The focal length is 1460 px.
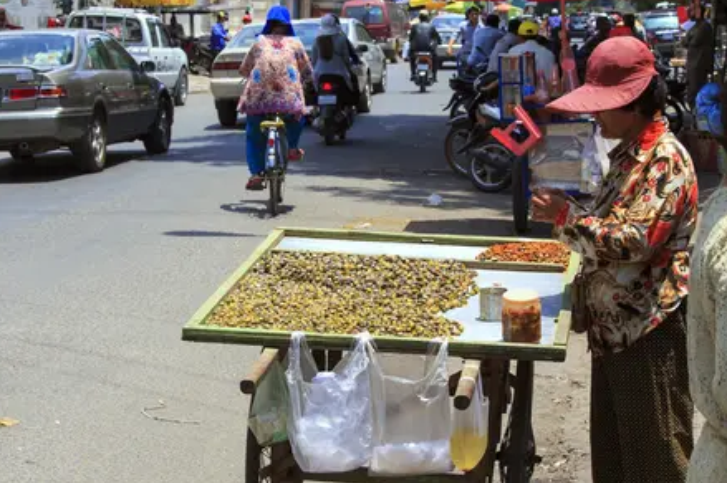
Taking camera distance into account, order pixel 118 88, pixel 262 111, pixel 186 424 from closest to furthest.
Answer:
pixel 186 424 → pixel 262 111 → pixel 118 88

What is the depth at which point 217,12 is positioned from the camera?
4675cm

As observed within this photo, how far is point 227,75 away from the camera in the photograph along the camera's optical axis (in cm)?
2442

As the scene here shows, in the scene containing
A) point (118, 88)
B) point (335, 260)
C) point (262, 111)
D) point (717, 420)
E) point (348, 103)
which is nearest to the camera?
point (717, 420)

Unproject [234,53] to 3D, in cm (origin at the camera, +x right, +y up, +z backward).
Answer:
(-216, 315, -2456)

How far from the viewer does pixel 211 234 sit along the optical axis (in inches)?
491

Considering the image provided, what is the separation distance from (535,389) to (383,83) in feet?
89.2

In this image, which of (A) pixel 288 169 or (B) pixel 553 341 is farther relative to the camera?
(A) pixel 288 169

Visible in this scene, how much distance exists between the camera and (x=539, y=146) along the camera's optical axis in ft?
39.4

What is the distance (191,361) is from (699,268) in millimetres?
5575

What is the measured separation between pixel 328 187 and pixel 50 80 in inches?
130

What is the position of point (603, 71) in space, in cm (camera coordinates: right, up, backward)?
(73, 52, -446)

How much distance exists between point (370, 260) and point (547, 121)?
22.3ft

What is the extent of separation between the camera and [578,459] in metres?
6.69

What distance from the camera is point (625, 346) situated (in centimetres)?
449

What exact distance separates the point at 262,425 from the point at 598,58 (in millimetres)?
1541

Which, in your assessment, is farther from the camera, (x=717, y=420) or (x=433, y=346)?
(x=433, y=346)

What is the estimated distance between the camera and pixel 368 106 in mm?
28806

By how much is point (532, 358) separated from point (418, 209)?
33.6 ft

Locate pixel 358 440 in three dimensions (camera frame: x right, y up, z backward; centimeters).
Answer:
(-2, -61, -450)

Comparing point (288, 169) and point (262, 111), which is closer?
point (262, 111)

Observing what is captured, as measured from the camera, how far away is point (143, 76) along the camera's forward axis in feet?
62.3

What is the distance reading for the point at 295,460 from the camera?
460cm
